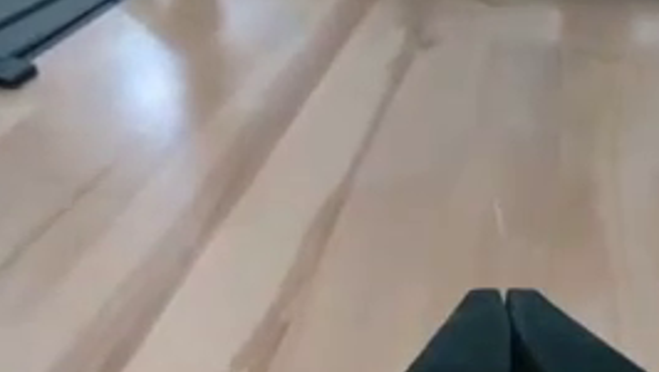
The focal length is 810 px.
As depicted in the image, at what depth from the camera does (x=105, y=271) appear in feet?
1.07

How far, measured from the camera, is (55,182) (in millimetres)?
390

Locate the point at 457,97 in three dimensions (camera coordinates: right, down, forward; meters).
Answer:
(0.074, -0.051, 0.455)

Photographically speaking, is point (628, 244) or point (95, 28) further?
point (95, 28)

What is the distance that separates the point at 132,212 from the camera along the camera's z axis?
364 millimetres

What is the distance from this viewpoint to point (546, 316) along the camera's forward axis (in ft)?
0.31

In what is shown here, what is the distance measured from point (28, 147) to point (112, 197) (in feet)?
0.24

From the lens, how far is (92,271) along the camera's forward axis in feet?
1.07

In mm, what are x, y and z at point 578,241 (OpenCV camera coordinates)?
(106, 24, 330)

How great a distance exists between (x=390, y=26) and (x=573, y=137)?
191mm

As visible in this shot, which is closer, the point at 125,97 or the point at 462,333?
the point at 462,333

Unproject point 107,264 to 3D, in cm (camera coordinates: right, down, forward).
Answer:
(-8.6, 3.1, 33.2)

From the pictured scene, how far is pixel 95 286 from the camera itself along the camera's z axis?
0.32m

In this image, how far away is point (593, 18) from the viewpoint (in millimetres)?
564

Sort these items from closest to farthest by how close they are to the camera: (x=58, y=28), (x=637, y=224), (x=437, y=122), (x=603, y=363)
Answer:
(x=603, y=363)
(x=637, y=224)
(x=437, y=122)
(x=58, y=28)

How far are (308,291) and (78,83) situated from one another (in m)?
0.24

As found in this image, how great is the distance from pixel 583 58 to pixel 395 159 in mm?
183

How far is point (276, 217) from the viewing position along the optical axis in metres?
0.35

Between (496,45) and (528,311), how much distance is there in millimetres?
447

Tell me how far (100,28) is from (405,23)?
0.683 ft

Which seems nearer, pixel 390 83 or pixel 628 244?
pixel 628 244

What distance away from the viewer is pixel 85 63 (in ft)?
1.68

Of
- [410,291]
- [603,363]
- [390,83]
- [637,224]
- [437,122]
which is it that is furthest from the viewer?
[390,83]
